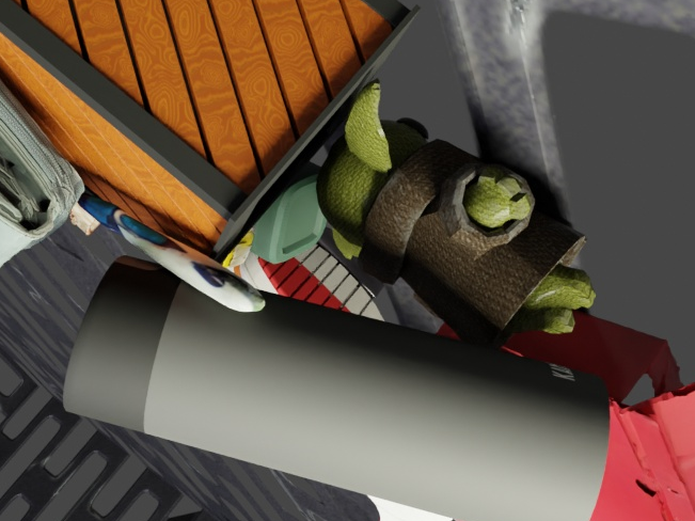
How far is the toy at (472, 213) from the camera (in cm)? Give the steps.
Edges: (337, 141), (585, 310)
True size: about 15.8 cm
Apparent size = sqrt((585 - 337)^2 + (310 - 141)^2) = 300 px
Focal length: about 980 px
Depth = focal length * true size / apparent size = 980 * 15.8 / 300 = 51.6 cm
